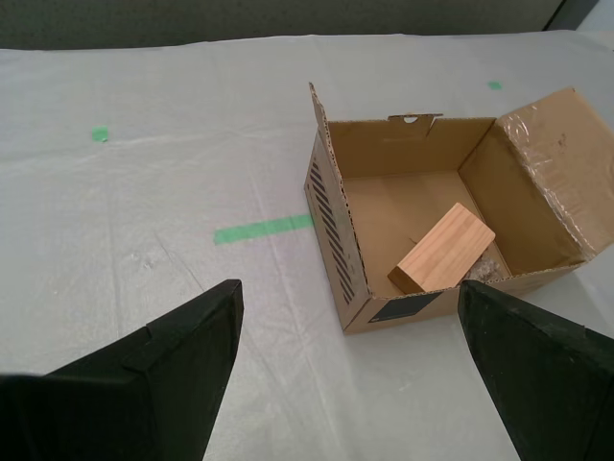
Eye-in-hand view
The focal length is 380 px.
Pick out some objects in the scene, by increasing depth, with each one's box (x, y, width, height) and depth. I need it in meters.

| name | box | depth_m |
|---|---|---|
| cardboard box | [305, 85, 309, 248] | 0.406 |
| wooden block | [389, 204, 106, 90] | 0.420 |
| green tape strip | [214, 214, 100, 31] | 0.445 |
| green tape strip | [92, 126, 16, 16] | 0.477 |

